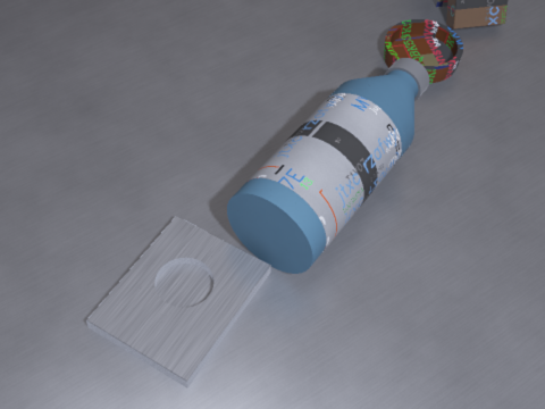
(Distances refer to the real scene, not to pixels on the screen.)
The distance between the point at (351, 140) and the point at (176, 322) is 15.4 cm.
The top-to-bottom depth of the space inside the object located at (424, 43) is 1.1 cm.
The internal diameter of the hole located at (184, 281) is 3.6 cm.
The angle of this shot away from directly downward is 38°.
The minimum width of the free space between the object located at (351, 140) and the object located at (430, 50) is 2.8 cm.
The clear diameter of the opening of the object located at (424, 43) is 5.2 cm.
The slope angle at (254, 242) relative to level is 90°.
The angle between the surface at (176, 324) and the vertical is 90°.
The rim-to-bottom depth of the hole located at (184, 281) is 0.7 cm.
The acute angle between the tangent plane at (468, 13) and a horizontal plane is 66°.
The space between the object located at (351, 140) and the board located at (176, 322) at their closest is 0.4 cm.
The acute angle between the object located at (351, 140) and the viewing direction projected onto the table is 32°.
